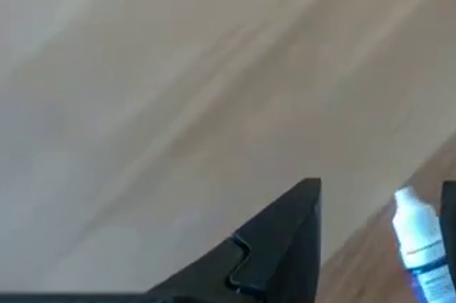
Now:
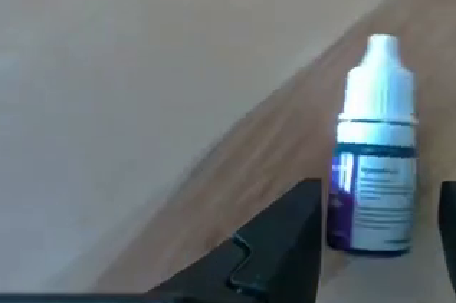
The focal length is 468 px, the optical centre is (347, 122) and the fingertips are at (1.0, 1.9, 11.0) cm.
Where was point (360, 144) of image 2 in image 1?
[419, 267]
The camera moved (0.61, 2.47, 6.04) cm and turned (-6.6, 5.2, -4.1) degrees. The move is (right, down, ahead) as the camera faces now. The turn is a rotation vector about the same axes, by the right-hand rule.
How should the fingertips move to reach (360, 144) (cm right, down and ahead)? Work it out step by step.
In image 1: (419, 267)
Lens distortion: small
With the camera's turn undone = (419, 267) rotated by (6.6, -5.2, 4.1) degrees = (366, 212)
Shift in y = 212 - 144 = 68 px
Pixels from centre = 212 - 122 = 90 px
Depth = (focal length · move down - pixels from centre · move ahead) / shift = (468 · 2.47 - 90 · 6.04) / 68 = (1155.96 - 543.6) / 68 = 612.36 / 68 = 9.0 cm
Right of the camera = (x - centre x) · depth / focal length = (360 - 347) · 9.0 / 468 = 0.2 cm
Down from the camera = (y - centre y) · depth / focal length = (144 - 122) · 9.0 / 468 = 0.4 cm
Offset = (right, down, depth) - fingertips = (0.2, 0.4, 9.0) - (1.0, 1.9, 11.0) = (-0.8, -1.5, -2.0) cm
Is that point where the fingertips would close? no
